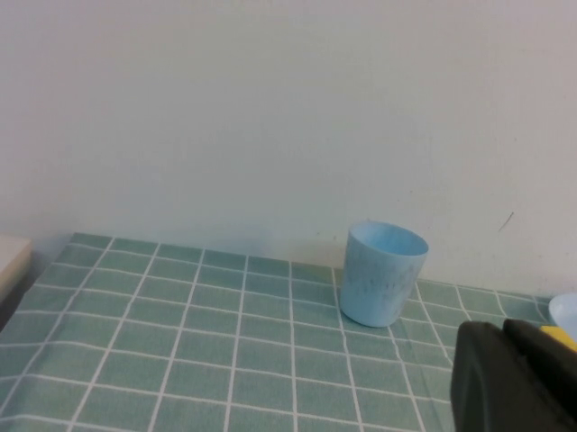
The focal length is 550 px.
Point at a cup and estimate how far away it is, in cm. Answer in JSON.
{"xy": [385, 273], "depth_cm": 50.0}
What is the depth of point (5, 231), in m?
0.59
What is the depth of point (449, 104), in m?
0.56
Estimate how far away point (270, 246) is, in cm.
62.5
